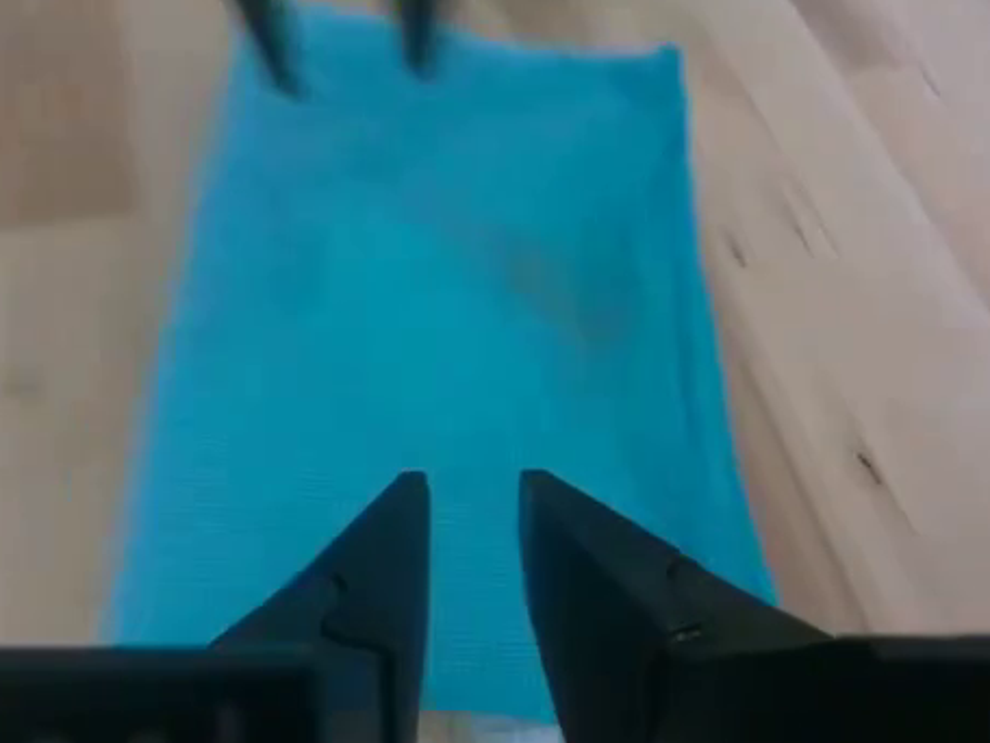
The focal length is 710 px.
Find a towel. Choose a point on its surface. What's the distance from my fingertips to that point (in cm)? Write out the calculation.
Where the fingertips would meet: at (473, 494), depth ≈ 10.9 cm
Towel: at (437, 320), depth ≈ 20.1 cm
Forward = object depth − fingertip depth = 20.1 − 10.9 = 9.2 cm
Right of the fingertips ≈ -0.1 cm
Down from the fingertips ≈ -3.4 cm
Straight-line distance = √(forward² + right² + down²) = √(9.2² + (-0.1)² + (-3.4)²) = 9.8 cm
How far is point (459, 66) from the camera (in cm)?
24.6
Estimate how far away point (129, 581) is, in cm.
16.2
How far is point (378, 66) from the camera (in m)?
0.24
